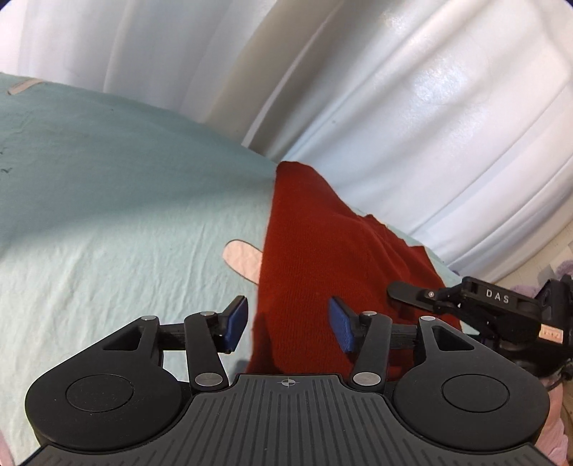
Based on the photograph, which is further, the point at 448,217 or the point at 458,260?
the point at 458,260

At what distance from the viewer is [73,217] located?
0.174 meters

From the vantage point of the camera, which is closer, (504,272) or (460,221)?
(460,221)

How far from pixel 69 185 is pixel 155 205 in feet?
0.303

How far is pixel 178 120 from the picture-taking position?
1.074 feet

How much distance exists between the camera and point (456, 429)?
38mm

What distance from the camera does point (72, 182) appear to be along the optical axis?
0.619 ft

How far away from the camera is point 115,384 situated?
0.051 m

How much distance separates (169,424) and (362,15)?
39.4 cm

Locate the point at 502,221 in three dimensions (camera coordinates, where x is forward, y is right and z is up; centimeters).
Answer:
(48.5, 50.3, 3.7)

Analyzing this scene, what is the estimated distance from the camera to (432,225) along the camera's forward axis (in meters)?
0.537

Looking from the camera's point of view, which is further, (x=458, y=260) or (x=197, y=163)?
(x=458, y=260)

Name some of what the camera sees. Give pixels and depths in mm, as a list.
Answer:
- pale green bedsheet (107, 201): 202 mm

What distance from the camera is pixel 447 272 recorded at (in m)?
0.460

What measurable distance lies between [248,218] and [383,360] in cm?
23.2

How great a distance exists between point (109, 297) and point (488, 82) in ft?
1.811

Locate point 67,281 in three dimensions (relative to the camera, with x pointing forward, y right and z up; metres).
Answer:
(0.145, -0.160, -0.032)

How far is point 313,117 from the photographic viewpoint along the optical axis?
1.197 ft
